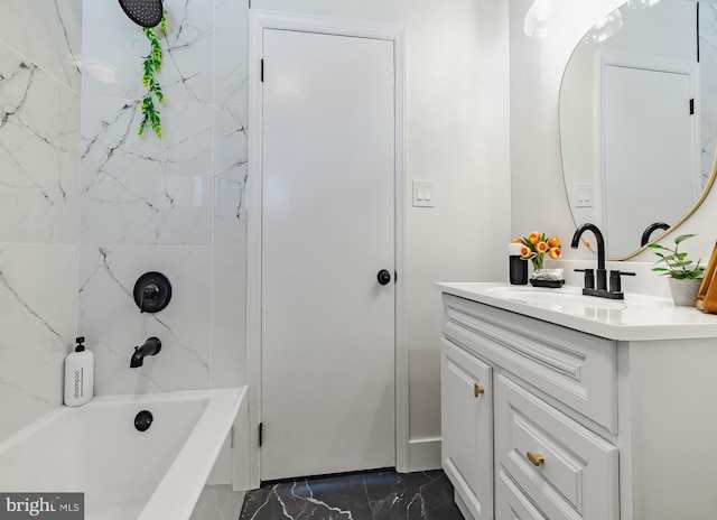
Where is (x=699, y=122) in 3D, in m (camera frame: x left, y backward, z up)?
(-0.95, -0.94, 0.38)

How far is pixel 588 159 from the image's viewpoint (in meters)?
1.31

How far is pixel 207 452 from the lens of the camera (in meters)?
1.00

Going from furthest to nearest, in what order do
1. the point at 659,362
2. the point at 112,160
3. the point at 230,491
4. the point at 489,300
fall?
1. the point at 112,160
2. the point at 230,491
3. the point at 489,300
4. the point at 659,362

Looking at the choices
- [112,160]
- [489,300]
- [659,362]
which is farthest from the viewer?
[112,160]

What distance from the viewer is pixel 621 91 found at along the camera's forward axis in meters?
1.17

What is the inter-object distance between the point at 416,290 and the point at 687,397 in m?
1.12

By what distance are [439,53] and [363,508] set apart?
2131 mm

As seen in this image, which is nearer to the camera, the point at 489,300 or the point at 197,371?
the point at 489,300

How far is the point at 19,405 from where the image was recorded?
1.12m

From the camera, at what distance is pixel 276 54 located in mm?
1577

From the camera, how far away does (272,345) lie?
157 centimetres

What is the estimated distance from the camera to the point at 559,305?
86 cm

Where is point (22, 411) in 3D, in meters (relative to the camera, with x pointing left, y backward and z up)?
(1.12, -1.13, -0.51)

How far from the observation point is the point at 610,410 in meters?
0.61

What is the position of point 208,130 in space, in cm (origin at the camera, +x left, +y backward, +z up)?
(66, -151, 57)

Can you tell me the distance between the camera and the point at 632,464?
1.93 feet

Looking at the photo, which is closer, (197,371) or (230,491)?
(230,491)

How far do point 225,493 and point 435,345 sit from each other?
1.06 metres

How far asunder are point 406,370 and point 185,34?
1.83 meters

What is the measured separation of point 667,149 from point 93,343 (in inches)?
86.1

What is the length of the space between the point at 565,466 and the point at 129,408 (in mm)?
1518
